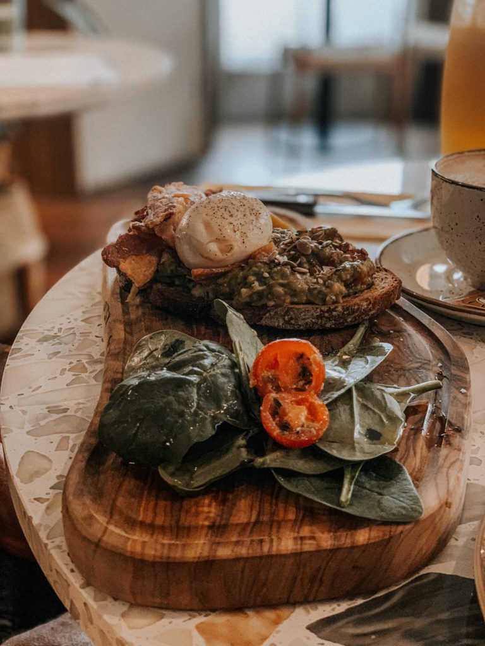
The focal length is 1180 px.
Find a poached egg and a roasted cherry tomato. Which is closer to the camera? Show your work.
Poached egg: pixel (222, 231), depth: about 60.8 cm
Roasted cherry tomato: pixel (288, 368), depth: about 50.8 cm
Compare the depths: 50.8 < 60.8
Closer to the camera: roasted cherry tomato
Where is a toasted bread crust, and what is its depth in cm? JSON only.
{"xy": [293, 312], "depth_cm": 60.7}
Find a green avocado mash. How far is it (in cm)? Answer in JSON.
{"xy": [283, 273], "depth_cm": 61.3}
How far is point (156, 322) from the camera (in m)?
0.620
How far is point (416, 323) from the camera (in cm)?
62.5
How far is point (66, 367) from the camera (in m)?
0.604
